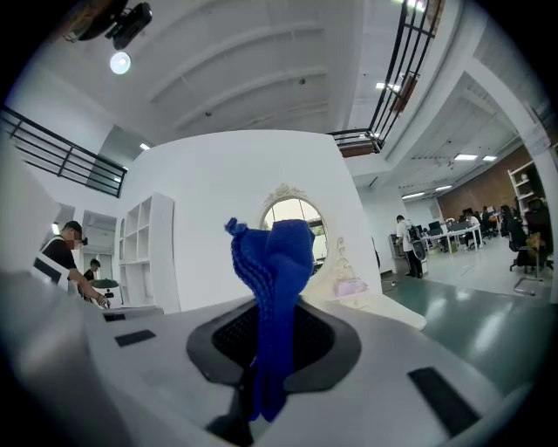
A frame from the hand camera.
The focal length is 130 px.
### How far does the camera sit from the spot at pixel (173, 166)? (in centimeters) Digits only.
128

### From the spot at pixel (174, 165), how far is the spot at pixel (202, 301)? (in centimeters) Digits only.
155

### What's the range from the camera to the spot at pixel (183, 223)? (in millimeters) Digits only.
1046

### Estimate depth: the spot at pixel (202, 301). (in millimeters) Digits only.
853

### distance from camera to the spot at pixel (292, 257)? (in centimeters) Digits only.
9

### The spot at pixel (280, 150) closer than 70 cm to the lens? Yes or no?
No.

